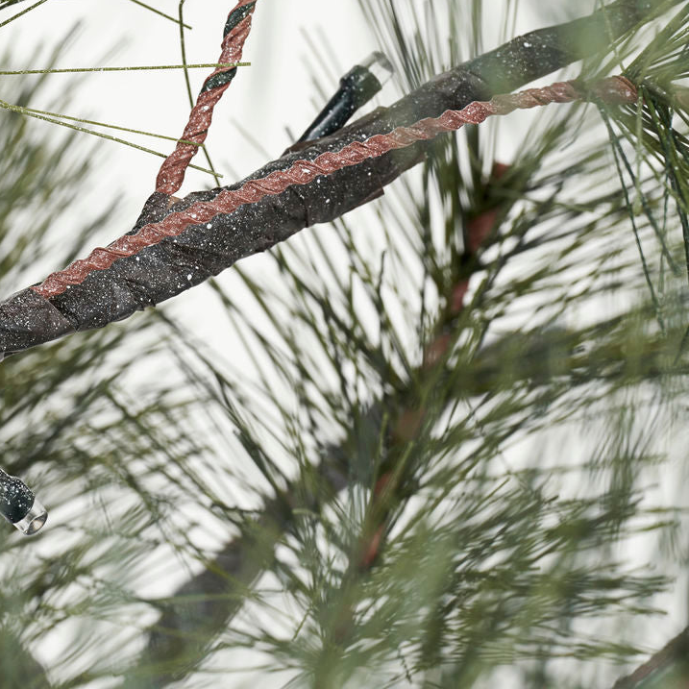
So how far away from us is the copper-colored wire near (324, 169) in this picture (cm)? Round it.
33

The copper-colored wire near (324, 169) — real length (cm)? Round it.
10

